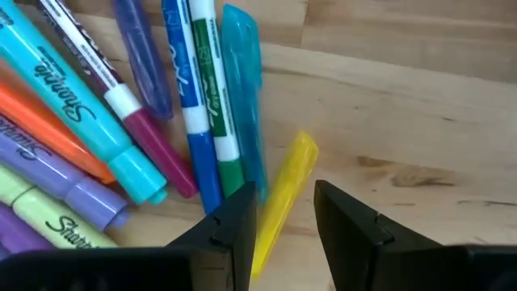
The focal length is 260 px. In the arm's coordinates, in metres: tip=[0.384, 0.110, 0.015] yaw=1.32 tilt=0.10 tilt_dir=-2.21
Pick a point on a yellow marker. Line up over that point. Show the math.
Yellow marker: at (288, 165)
Where the gripper would land: (288, 174)
Gap right in the picture ~ 0.000 m
Gap up in the picture ~ 0.004 m
Picture right, in the arm's axes = (cos(yaw), sin(yaw)) = (cos(1.32), sin(1.32)) = (0.248, 0.969)
Picture up, in the arm's axes = (-sin(yaw), cos(yaw)) = (-0.969, 0.248)
Move = gap right * picture right + gap up * picture up = 0.000 * (0.248, 0.969) + 0.004 * (-0.969, 0.248) = (-0.004, 0.001) m
New position = tip + move = (0.384, 0.110) + (-0.004, 0.001) = (0.380, 0.111) m
Distance to move = sqrt((-0.004)**2 + 0.001**2) = 0.004 m
Lined up before the move (within 0.02 m)? 0.004 < 0.02, so yes
